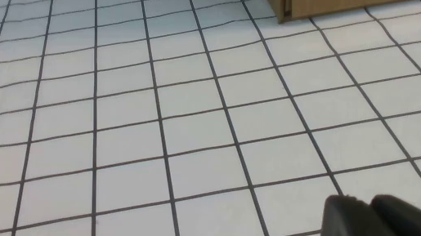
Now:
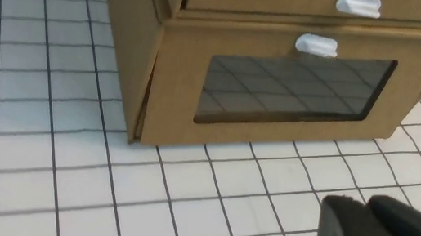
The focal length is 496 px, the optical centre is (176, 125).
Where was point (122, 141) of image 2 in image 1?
[272, 23]
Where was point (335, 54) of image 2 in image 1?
out of view
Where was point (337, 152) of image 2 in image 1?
out of view
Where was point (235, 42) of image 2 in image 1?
out of view
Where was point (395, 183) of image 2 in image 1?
out of view
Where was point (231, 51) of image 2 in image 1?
out of view
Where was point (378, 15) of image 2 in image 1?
out of view
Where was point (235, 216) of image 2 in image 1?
[420, 55]
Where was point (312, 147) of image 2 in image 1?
out of view
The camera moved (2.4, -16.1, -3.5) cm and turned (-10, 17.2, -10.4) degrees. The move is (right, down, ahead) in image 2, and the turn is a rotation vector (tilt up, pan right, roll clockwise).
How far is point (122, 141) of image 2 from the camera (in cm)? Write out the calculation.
In image 1: (272, 23)
Lens distortion: small
With the camera's turn undone = (272, 23) rotated by (10, -17.2, 10.4) degrees = (149, -63)
Shift in y = -63 − 141 = -204 px
Pixels from centre = -63 − 125 = -188 px
Depth = (focal length × move down − pixels from centre × move ahead) ÷ shift = (496 × (-16.1) − (-188) × (-3.5)) ÷ (-204) = (-7985.6 − 658) ÷ (-204) = -8643.6 ÷ (-204) = 42.4 cm
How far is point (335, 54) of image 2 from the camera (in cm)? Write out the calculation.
In image 1: out of view, so can't triangulate
Depth by eye ≈ 37.2 cm
